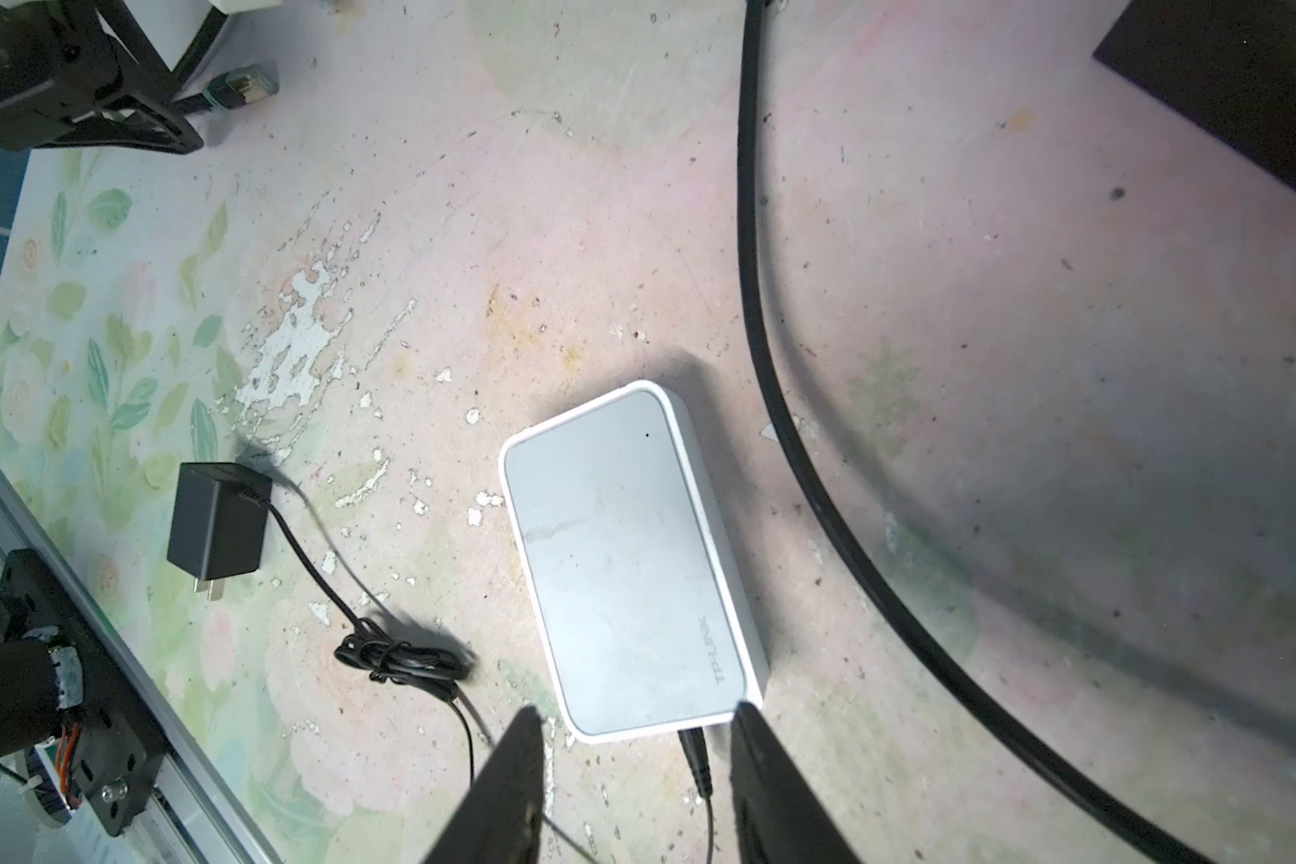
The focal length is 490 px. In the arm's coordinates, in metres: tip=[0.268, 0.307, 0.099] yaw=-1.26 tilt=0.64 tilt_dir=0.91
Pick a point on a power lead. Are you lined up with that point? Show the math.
Power lead: at (695, 751)
Going straight down, the gripper lands at: (701, 634)
Offset right in the picture ≈ -0.007 m
Offset up in the picture ≈ -0.041 m
Picture right, in the arm's axes = (cos(yaw), sin(yaw)) = (cos(-1.26), sin(-1.26)) = (0.306, -0.952)
Picture up, in the arm's axes = (-sin(yaw), cos(yaw)) = (0.952, 0.306)
Move = offset right × picture right + offset up × picture up = -0.007 × (0.306, -0.952) + (-0.041) × (0.952, 0.306) = (-0.041, -0.006) m
Goal = tip + move = (0.268, 0.307) + (-0.041, -0.006) = (0.227, 0.301) m
Distance to move = √((-0.041)² + (-0.006)²) = 0.041 m
Lined up (within 0.02 m)? 0.041 ≥ 0.02, so no
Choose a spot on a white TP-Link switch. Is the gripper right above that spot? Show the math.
White TP-Link switch: at (623, 553)
Going straight down, the gripper lands at: (701, 634)
Offset right in the picture ≈ -0.026 m
Offset up in the picture ≈ 0.022 m
Picture right, in the arm's axes = (cos(yaw), sin(yaw)) = (cos(-1.26), sin(-1.26)) = (0.306, -0.952)
Picture up, in the arm's axes = (-sin(yaw), cos(yaw)) = (0.952, 0.306)
Move = offset right × picture right + offset up × picture up = -0.026 × (0.306, -0.952) + 0.022 × (0.952, 0.306) = (0.013, 0.031) m
Goal = tip + move = (0.268, 0.307) + (0.013, 0.031) = (0.281, 0.338) m
Distance to move = √(0.013² + 0.031²) = 0.034 m
Lined up (within 0.02 m)? 0.034 ≥ 0.02, so no
